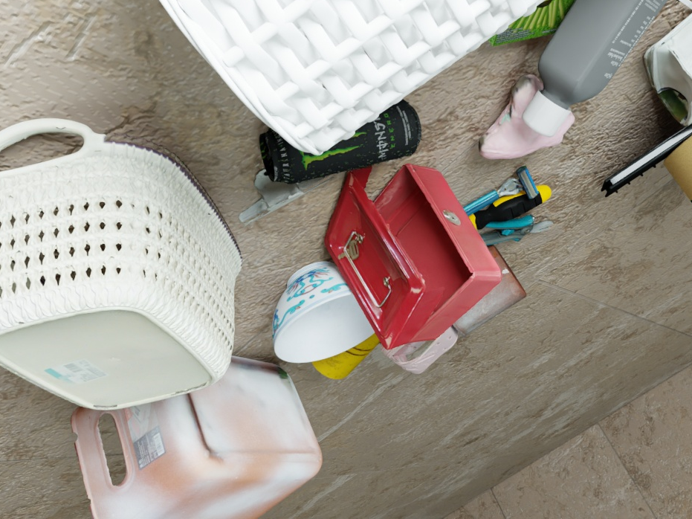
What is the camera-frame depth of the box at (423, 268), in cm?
71.0
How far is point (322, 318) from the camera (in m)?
0.761
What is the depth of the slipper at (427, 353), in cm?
95.5
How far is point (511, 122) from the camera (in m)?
0.673
